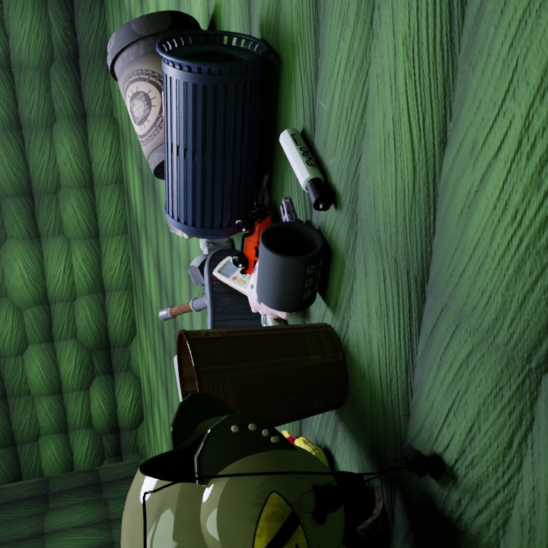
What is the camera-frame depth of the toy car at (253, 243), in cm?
94.1
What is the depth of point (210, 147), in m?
0.856
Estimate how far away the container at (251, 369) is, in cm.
78.6
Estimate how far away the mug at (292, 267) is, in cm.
80.4
